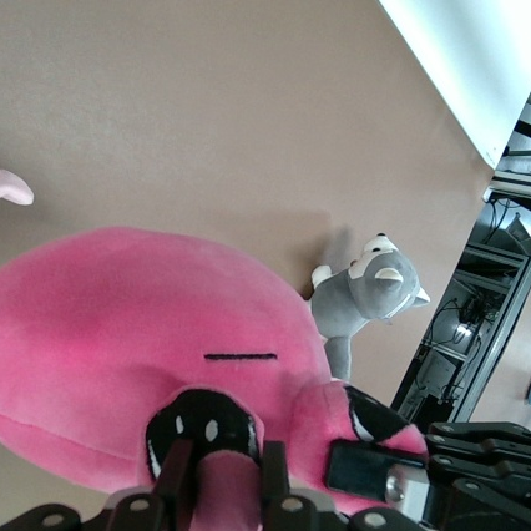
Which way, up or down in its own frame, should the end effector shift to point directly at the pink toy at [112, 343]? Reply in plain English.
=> In the tool frame, pointing straight at the pink toy at [112, 343] requires the gripper to move up.
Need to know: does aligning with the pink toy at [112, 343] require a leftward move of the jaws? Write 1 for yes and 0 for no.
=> 1
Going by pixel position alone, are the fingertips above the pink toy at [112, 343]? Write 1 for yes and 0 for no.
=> 0.
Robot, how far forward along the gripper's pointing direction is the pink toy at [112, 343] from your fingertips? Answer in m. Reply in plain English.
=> Along where the gripper points, the separation between its tips and the pink toy at [112, 343] is 0.022 m.
